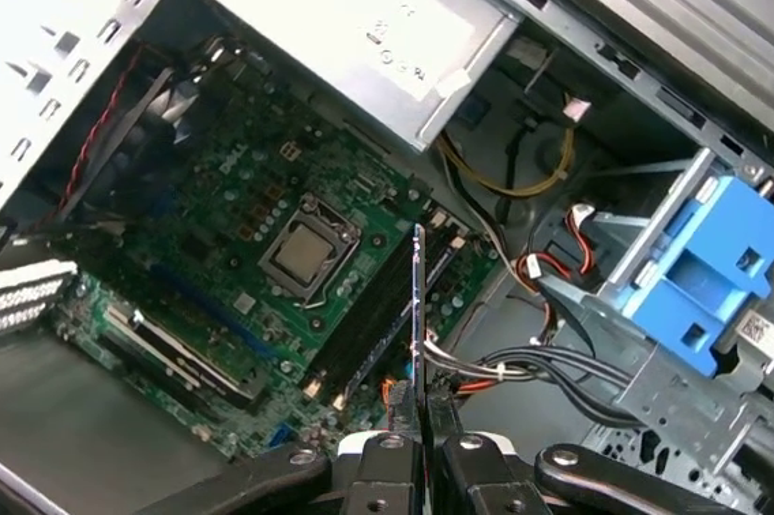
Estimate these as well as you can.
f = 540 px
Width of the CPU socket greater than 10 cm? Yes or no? No.
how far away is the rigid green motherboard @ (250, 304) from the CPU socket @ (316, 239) Around 6.9 cm.
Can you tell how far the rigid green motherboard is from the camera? Around 39.5 cm.
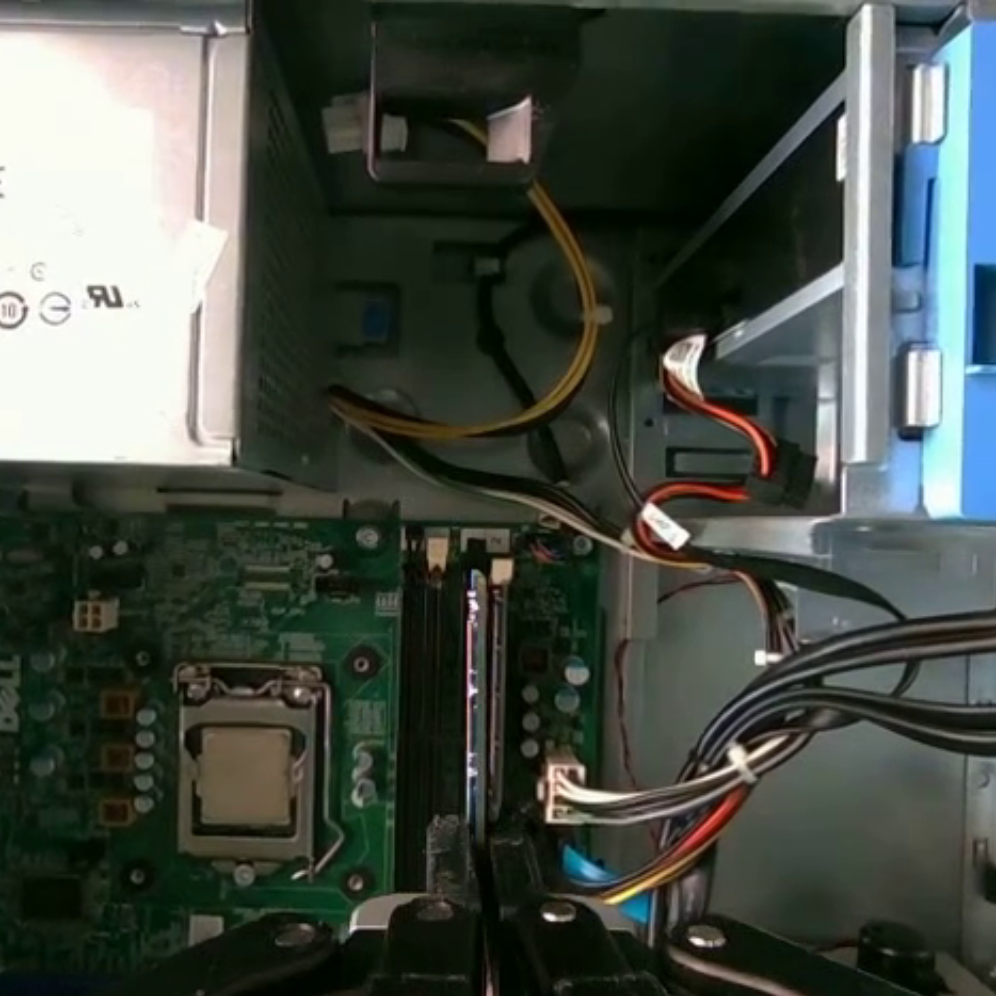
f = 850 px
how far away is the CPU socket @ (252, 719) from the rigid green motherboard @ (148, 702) Around 3.7 cm.
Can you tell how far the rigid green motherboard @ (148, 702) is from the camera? Around 28.6 cm.
